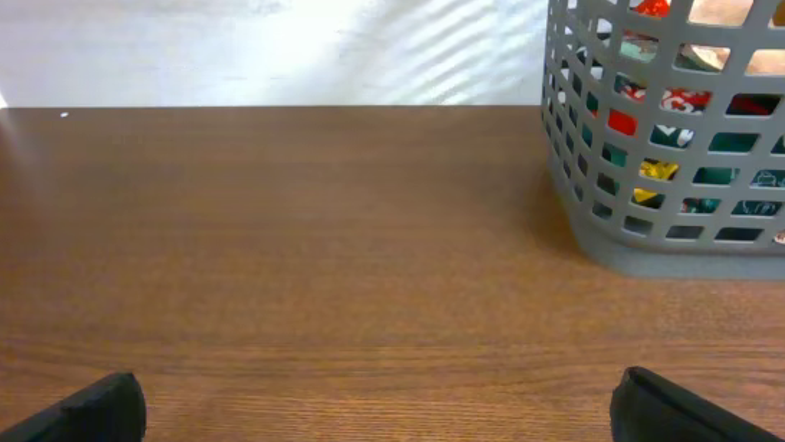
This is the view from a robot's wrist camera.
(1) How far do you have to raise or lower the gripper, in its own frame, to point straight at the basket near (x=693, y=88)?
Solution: 0.033 metres up
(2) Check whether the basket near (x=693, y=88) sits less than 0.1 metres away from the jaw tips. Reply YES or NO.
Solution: NO
